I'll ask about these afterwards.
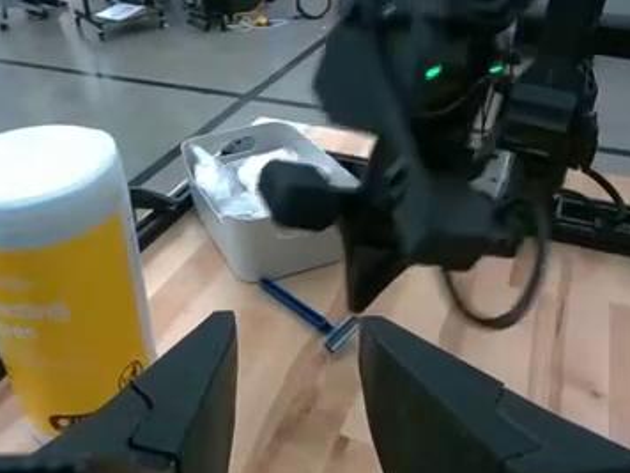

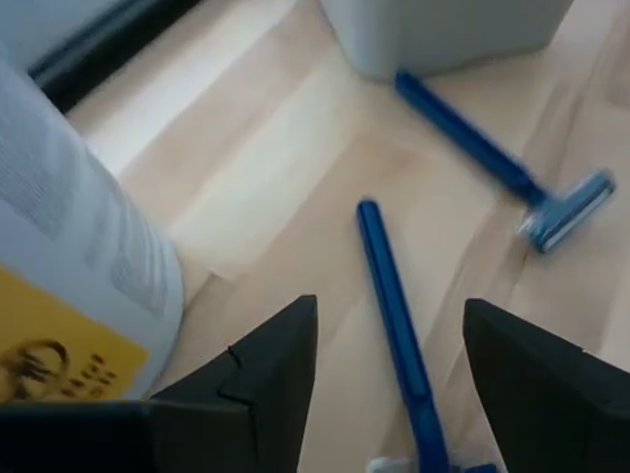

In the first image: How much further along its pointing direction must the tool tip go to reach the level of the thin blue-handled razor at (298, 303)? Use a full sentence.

Moving straight along its axis, the tool tip reaches the level of the thin blue-handled razor at (298, 303) after 382 mm.

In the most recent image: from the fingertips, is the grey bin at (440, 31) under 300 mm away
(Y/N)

Y

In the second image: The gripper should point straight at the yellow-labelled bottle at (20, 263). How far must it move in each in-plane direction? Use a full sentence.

Lining the jaws up with the yellow-labelled bottle at (20, 263) requires a translation of 78 mm left and 21 mm up.

